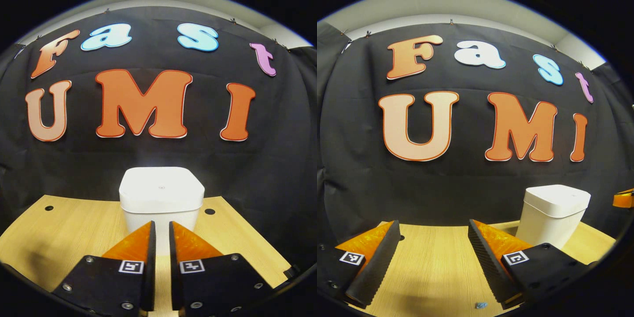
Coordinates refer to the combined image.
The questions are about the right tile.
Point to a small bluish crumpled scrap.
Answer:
(481,304)

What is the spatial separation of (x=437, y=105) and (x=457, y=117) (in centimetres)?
9.3

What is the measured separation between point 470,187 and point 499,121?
332mm

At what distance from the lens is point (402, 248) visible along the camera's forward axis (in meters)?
0.385

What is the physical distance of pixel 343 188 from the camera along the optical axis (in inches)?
13.87

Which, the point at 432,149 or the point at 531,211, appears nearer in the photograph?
the point at 531,211

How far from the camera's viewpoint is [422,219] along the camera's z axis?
561mm

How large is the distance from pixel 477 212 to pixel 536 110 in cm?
59.1

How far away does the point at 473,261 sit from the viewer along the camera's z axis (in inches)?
14.70

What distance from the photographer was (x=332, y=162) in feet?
1.033

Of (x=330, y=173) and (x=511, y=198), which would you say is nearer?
(x=330, y=173)

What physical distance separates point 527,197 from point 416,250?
18.16 inches

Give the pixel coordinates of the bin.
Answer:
(556, 211)

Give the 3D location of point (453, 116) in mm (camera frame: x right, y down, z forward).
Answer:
(-77, -184, 517)

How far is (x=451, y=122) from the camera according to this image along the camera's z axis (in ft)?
1.706

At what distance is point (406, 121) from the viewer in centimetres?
48.1

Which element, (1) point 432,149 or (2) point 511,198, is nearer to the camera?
(1) point 432,149

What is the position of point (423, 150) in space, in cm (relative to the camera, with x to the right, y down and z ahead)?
(-19.6, -3.8, 50.9)

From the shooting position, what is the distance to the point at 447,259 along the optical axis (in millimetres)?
371
